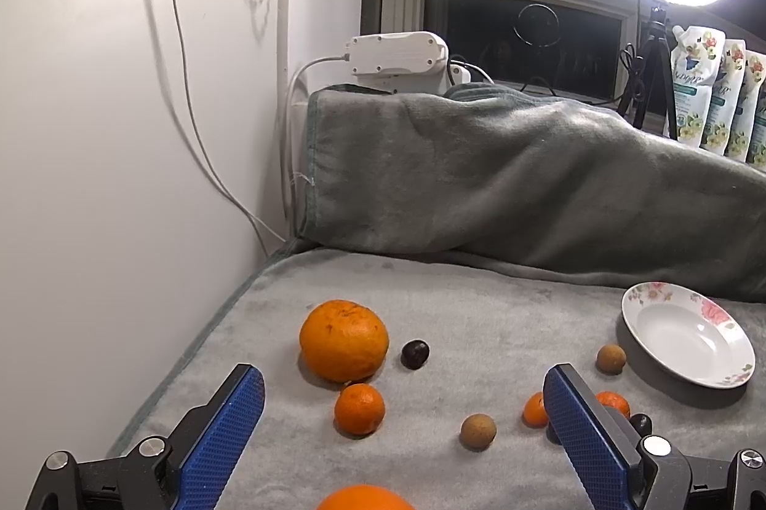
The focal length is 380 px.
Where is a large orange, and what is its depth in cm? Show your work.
Location: (344, 341)
Endpoints: (302, 326), (384, 357)
Apparent size = √((384 − 302)² + (357 − 326)²) = 88 px
True size ≈ 6.9 cm
Depth = focal length × true size / apparent size = 380 × 6.9 / 88 = 29.8 cm
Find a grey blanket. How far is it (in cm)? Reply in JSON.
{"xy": [498, 177], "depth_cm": 40.7}
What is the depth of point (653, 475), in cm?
5.8
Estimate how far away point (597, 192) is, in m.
0.400
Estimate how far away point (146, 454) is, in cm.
6.3
